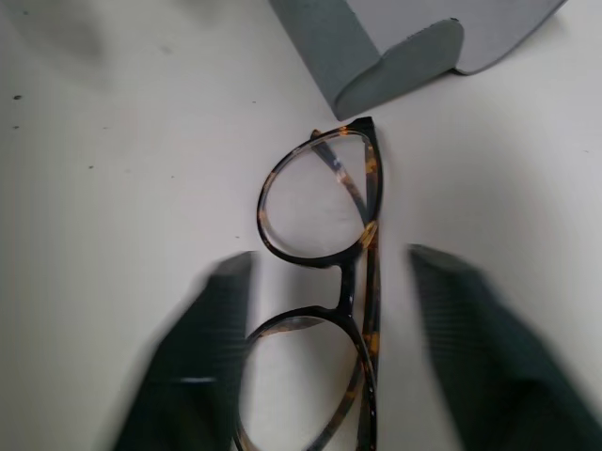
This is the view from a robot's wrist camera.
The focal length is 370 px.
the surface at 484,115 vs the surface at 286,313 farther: the surface at 484,115
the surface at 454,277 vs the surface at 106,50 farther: the surface at 106,50
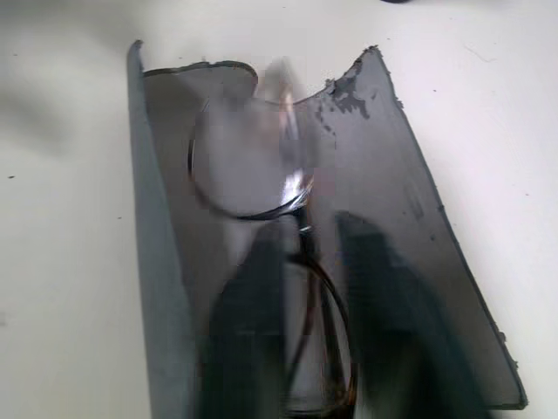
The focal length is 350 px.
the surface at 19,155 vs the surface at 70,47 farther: the surface at 70,47
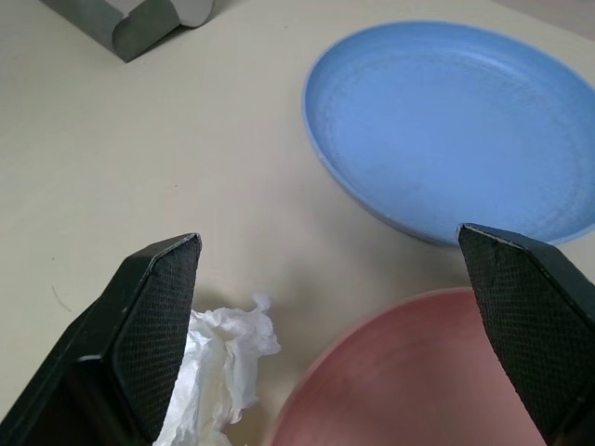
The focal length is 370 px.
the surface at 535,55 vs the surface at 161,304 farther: the surface at 535,55
